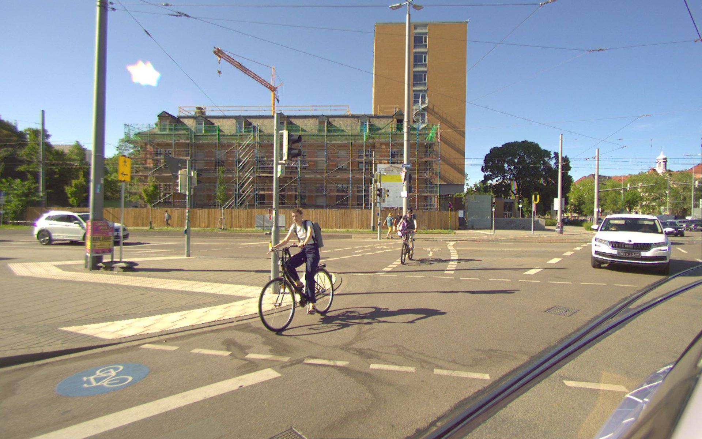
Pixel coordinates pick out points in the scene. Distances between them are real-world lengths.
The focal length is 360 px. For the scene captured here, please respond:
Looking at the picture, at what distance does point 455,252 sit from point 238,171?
36326 millimetres

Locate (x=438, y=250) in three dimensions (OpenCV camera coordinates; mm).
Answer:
(3917, 1448, 15385)

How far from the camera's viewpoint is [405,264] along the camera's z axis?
11.6 metres

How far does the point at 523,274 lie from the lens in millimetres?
9572

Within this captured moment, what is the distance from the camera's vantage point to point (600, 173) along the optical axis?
160ft

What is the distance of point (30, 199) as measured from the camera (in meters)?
40.9

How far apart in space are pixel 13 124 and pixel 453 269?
323ft

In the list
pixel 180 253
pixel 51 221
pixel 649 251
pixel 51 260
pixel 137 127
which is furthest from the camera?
pixel 137 127

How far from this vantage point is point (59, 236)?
18.3 meters

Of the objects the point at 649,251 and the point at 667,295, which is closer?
the point at 667,295

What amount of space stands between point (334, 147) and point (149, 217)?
22.4m

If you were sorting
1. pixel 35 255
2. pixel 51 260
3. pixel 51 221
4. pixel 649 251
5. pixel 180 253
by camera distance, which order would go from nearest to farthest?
pixel 649 251 → pixel 51 260 → pixel 35 255 → pixel 180 253 → pixel 51 221

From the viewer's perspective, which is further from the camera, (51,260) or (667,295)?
(51,260)

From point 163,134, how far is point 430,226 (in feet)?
111

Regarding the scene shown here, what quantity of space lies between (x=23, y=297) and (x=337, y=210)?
32735 mm

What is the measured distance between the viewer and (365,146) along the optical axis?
44428 mm

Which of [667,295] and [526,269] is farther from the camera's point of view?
[526,269]

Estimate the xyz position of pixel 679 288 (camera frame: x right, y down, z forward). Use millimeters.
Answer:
(7132, 1507, 7770)

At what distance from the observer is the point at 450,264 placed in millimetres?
11579

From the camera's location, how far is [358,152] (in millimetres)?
44637

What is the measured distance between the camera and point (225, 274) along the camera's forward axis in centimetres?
910

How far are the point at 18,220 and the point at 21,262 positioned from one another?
41.0m

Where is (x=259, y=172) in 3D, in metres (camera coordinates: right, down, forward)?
(-10.75, -5.08, 45.14)
